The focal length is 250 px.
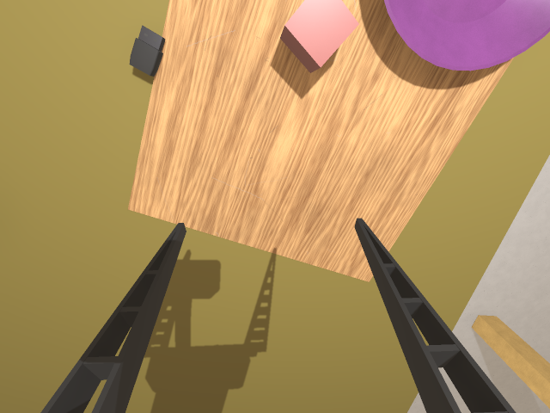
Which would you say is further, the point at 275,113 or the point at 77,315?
the point at 77,315

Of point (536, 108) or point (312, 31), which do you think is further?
point (536, 108)

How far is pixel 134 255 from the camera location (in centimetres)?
28.6

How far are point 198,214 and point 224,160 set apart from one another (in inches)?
2.66

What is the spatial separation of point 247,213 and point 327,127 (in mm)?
123

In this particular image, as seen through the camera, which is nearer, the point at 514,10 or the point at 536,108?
the point at 514,10

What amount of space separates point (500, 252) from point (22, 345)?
6.749 ft

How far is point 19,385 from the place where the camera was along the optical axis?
13.90 inches

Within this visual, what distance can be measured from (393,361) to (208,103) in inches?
17.70

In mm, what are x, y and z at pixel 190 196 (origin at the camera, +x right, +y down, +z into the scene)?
(-90, -10, 263)

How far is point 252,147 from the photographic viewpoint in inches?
9.76

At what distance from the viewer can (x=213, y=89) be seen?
226 mm

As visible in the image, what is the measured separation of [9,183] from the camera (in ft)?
0.807

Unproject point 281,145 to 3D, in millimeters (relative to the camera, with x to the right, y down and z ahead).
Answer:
(6, -61, 249)

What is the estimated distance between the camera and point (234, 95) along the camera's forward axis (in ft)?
0.751

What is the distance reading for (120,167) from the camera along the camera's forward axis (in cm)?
24.7

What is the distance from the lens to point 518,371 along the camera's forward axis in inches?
55.76
